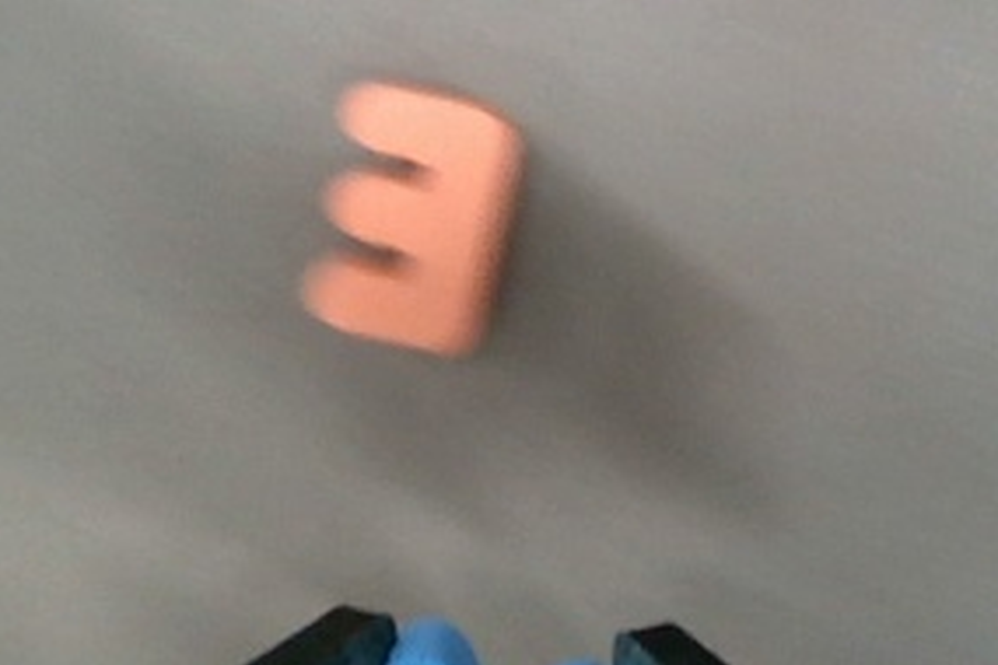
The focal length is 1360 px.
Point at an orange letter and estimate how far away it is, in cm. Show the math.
Pixel: (432, 215)
Edge pixels: (389, 340), (439, 97)
Span in the image = sqrt((439 - 389)^2 + (340 - 97)^2) = 248 px
Actual span ≈ 3.2 cm
Distance from the camera = focal length * actual span / span in the image = 1360 * 3.2 / 248 = 17.5 cm
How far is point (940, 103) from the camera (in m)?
0.174
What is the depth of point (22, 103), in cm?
17.7
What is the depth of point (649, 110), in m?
0.176
